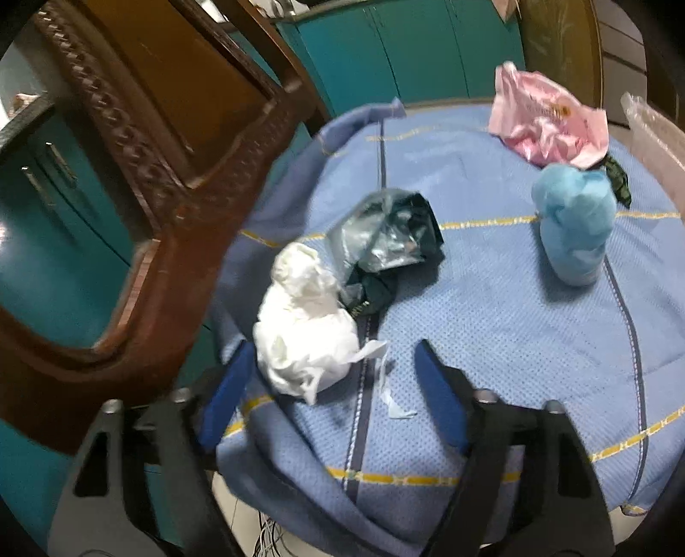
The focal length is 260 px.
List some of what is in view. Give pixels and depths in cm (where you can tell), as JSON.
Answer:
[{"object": "blue tablecloth", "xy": [492, 343], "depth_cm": 11.4}, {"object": "small dark green scrap", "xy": [618, 180]}, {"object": "pink bag", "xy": [547, 124]}, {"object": "light blue wad", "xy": [573, 227]}, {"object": "white crumpled wad", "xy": [303, 329], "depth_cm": 11.5}, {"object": "dark grey-green bag", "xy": [384, 244], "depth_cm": 13.5}]

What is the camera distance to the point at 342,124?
0.303 metres

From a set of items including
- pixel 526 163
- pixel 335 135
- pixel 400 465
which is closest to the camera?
pixel 400 465

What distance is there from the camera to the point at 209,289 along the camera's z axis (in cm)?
12.2

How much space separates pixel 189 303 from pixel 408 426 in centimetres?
11.9

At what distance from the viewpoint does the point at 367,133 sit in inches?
11.79

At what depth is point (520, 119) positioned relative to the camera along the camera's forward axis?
153 millimetres

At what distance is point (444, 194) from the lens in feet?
0.625

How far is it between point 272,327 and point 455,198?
0.164m

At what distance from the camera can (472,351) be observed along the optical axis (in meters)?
0.117

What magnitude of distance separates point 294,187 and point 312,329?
0.187 m

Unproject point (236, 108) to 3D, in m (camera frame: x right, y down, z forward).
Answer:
(-0.073, -0.130, 0.164)

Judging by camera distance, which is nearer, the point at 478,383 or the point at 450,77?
the point at 478,383

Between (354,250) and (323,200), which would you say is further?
(323,200)

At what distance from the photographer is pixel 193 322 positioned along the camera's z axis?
0.111m

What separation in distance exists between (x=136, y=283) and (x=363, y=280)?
111 millimetres

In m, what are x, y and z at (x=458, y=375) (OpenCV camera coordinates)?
(0.047, 0.036, 0.084)

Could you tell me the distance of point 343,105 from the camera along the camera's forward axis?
1404 mm
